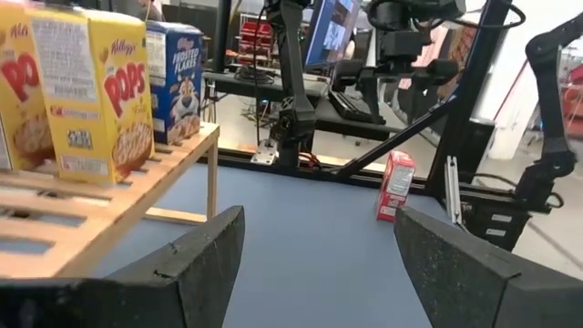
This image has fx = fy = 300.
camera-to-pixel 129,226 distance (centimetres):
21
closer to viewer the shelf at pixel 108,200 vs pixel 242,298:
shelf at pixel 108,200
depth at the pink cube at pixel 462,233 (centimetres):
Not visible
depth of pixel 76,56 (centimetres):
19
